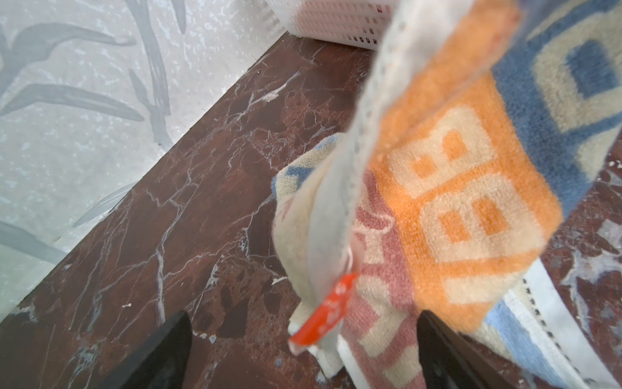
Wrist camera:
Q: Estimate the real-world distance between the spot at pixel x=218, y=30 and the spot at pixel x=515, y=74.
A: 42.7 cm.
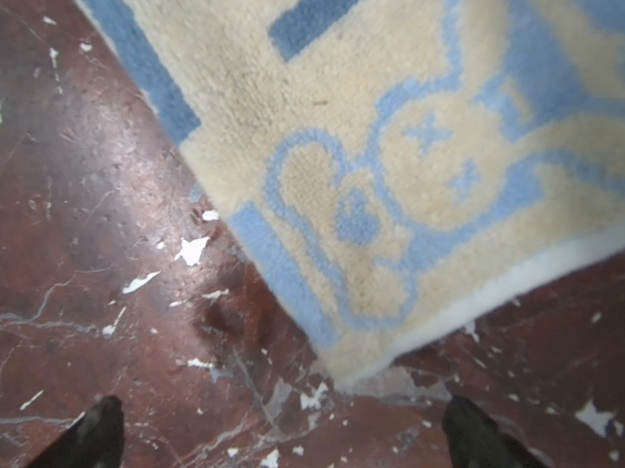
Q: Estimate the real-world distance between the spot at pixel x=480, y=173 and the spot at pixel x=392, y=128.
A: 2.5 cm.
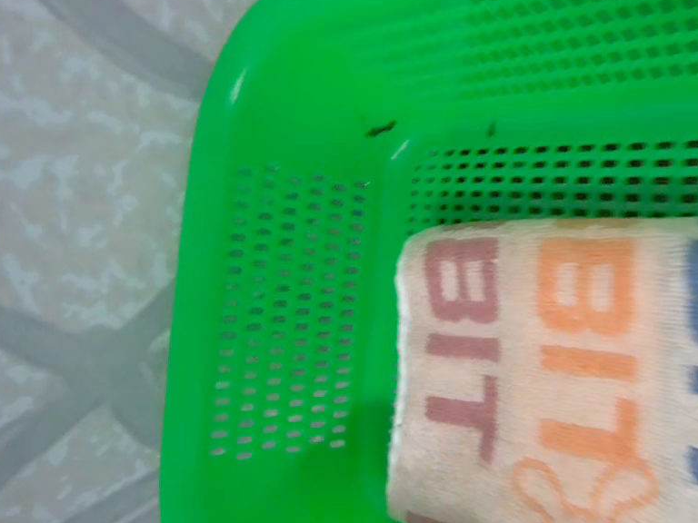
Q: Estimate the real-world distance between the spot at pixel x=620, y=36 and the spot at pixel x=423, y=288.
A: 13.7 cm.
